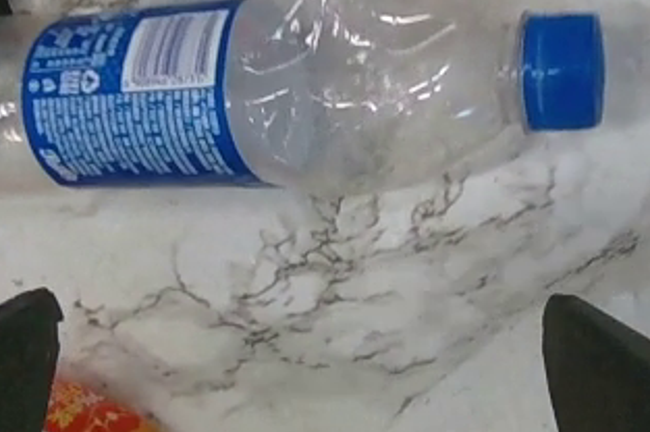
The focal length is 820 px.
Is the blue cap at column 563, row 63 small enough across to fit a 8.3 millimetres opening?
no
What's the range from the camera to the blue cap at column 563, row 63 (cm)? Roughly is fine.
The depth is 20 centimetres.
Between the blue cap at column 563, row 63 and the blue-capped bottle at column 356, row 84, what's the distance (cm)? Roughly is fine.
approx 5 centimetres
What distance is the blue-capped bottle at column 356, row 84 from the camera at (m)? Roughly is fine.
0.21 metres or so.
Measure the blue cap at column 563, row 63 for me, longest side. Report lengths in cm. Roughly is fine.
My estimate is 3 centimetres.
